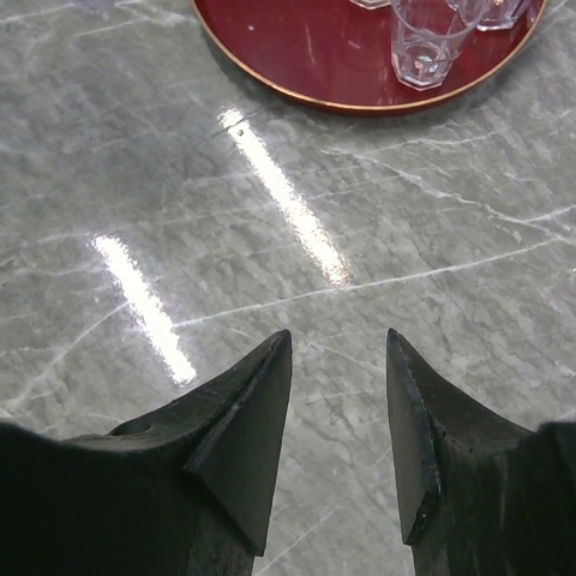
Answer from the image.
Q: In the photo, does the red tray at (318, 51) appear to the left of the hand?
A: yes
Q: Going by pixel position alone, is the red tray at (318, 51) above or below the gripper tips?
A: above
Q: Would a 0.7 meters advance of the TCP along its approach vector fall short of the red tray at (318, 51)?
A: no
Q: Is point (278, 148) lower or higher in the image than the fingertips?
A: higher
